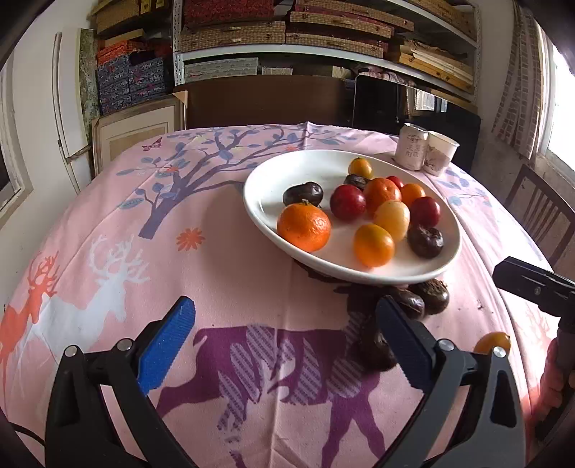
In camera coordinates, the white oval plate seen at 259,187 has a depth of 250 mm.
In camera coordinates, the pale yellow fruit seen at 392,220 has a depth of 187 mm.
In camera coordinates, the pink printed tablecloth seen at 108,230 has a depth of 215 mm.
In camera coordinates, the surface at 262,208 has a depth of 232 mm.
